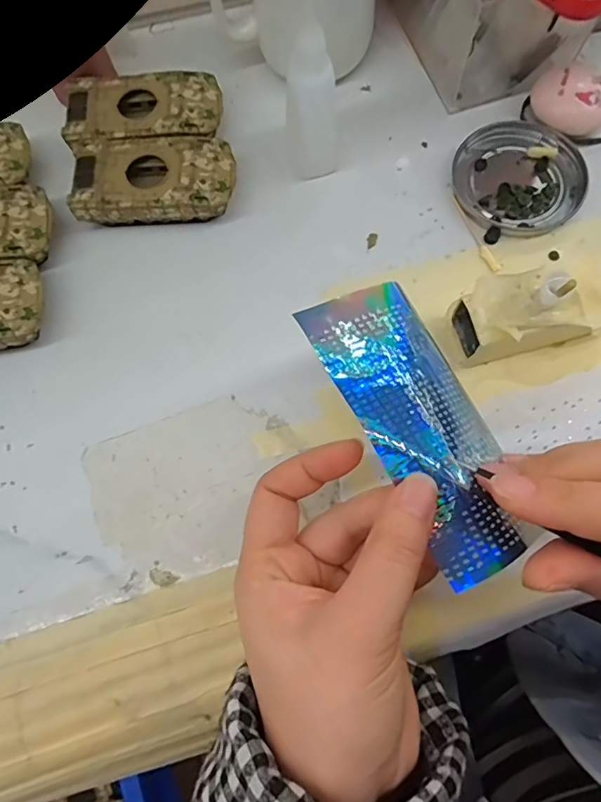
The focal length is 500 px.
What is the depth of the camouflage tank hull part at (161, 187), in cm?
30.8
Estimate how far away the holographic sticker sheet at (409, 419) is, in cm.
19.6
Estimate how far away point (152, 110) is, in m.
0.311
